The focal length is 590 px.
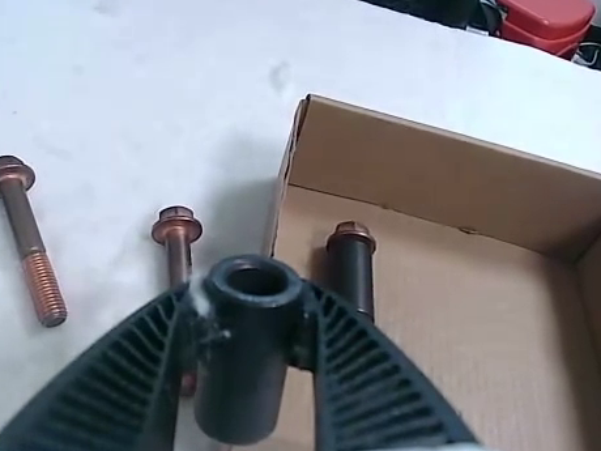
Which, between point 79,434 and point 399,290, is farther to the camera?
point 399,290

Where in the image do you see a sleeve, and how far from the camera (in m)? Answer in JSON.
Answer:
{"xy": [352, 269], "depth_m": 0.291}

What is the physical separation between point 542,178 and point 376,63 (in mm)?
186

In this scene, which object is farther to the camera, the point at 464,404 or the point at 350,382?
the point at 464,404

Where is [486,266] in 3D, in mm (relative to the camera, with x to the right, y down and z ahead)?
(106, 23, 345)

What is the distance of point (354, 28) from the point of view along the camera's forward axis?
1.587ft

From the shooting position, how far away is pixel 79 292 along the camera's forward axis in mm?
260

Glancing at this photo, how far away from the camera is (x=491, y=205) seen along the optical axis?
339mm

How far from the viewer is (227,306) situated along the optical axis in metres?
0.12

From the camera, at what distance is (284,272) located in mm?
131

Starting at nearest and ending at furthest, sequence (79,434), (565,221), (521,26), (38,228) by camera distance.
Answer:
(79,434)
(38,228)
(565,221)
(521,26)

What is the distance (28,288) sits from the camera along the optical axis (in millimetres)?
249

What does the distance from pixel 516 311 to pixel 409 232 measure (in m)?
0.07

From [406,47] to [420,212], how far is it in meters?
0.20

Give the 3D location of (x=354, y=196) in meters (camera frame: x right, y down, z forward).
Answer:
(0.032, -0.017, 0.345)

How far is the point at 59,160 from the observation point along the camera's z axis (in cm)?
30.5

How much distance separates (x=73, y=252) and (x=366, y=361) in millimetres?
203

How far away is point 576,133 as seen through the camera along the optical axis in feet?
1.56

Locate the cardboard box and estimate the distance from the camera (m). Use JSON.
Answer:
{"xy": [454, 170], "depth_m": 0.324}
